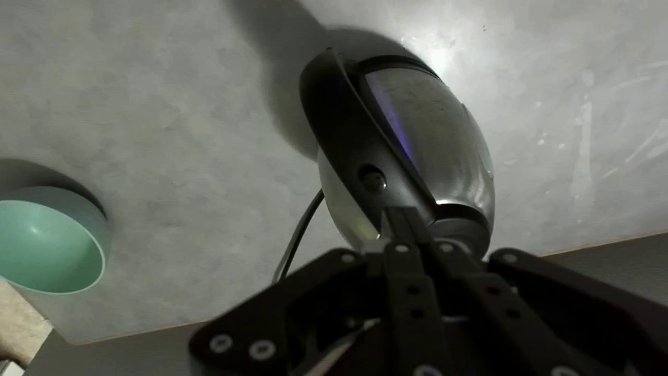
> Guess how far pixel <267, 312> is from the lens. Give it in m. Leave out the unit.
0.095
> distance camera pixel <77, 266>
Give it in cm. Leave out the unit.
50.6
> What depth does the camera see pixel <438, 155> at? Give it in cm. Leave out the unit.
27.6
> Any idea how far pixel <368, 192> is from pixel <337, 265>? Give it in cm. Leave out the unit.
12.4
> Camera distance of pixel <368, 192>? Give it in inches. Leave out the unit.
9.3
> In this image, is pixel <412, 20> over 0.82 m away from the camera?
No
